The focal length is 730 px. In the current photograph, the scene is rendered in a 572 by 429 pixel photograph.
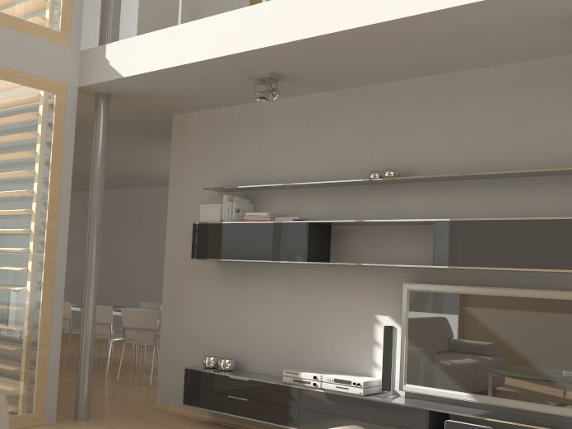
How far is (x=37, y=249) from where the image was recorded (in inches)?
220

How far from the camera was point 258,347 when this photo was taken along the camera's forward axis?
19.4 ft

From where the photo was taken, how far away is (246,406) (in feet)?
18.1

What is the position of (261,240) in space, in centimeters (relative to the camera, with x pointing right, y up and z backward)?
(-19, -20, -560)

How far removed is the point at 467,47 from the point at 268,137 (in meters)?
2.01

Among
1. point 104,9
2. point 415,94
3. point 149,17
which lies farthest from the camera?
point 149,17

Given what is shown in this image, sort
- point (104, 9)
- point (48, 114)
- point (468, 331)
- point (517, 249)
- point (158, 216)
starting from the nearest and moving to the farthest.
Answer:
point (517, 249) < point (468, 331) < point (48, 114) < point (104, 9) < point (158, 216)

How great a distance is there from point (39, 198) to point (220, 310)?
1.75m

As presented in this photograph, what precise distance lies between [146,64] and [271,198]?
145 cm

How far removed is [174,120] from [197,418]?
270 centimetres

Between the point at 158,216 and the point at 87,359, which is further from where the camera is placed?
the point at 158,216

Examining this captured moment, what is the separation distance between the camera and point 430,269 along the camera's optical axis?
16.5 ft

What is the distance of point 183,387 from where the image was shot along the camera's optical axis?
5.96m

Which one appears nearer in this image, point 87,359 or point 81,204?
point 87,359

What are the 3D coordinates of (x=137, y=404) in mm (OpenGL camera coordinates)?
(-1372, -1760, -6680)

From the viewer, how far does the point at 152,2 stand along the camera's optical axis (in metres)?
7.15

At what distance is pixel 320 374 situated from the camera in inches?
206

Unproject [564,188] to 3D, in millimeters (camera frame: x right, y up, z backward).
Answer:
(1703, 160, -4532)

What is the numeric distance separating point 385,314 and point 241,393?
129 cm

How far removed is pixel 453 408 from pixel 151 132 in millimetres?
4491

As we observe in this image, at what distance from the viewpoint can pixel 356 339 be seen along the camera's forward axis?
534cm

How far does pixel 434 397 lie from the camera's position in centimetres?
492

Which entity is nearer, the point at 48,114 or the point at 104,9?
the point at 48,114
